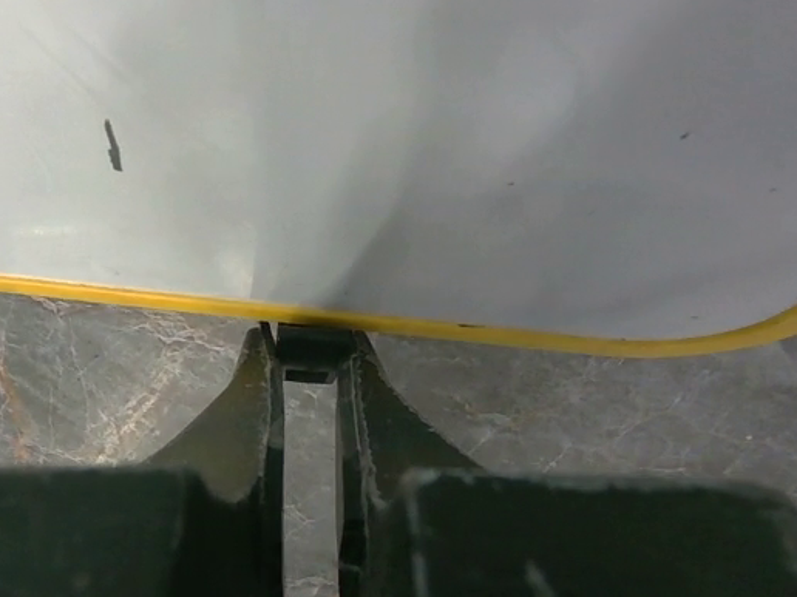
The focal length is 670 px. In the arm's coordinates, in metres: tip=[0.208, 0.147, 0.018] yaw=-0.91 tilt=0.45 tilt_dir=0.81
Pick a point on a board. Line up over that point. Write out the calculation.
Board: at (570, 124)
Going straight down, the gripper lands at: (317, 344)
Offset right in the picture ≈ 0.052 m
Offset up in the picture ≈ 0.047 m
Picture right, in the arm's axes = (cos(yaw), sin(yaw)) = (cos(-0.91), sin(-0.91)) = (0.614, -0.790)
Picture up, in the arm's axes = (-sin(yaw), cos(yaw)) = (0.790, 0.614)
Move = offset right × picture right + offset up × picture up = 0.052 × (0.614, -0.790) + 0.047 × (0.790, 0.614) = (0.069, -0.012) m
New position = tip + move = (0.208, 0.147) + (0.069, -0.012) = (0.277, 0.135) m
Length of the move = √(0.069² + (-0.012)²) = 0.070 m
Lined up already (within 0.02 m)? 0.070 ≥ 0.02, so no
